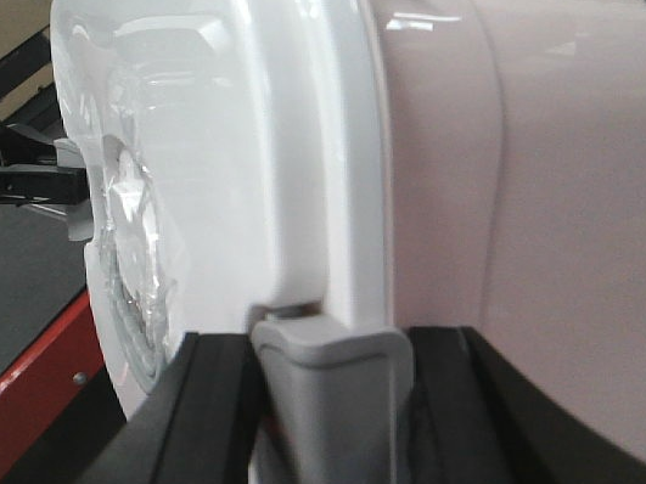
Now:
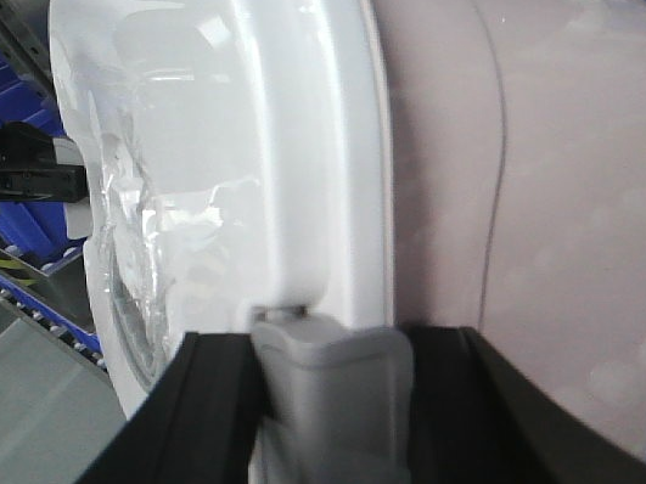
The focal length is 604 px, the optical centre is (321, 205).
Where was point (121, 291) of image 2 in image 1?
[121, 292]
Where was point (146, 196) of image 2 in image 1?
[147, 197]
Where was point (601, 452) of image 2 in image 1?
on the gripper
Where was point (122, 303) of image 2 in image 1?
[123, 304]
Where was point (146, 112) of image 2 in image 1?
[146, 112]
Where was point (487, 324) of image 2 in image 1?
[485, 321]
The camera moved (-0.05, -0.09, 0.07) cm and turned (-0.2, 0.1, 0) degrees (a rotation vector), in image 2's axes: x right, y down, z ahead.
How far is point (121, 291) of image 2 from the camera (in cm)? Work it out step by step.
Match in image 1: (121, 292)
Lens distortion: small
With the camera's turn undone = (121, 292) rotated by (0.2, -0.1, 0) degrees = (120, 290)
Shift in x = 120 - 121 = -1 px, too small to triangulate
Estimated depth ≈ 26.9 cm
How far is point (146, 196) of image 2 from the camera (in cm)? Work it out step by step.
Match in image 1: (147, 197)
Lens distortion: small
With the camera's turn undone = (147, 197) rotated by (0.2, -0.1, 0) degrees = (146, 195)
Shift in y = 195 - 196 = -1 px, too small to triangulate
Estimated depth ≈ 18.6 cm
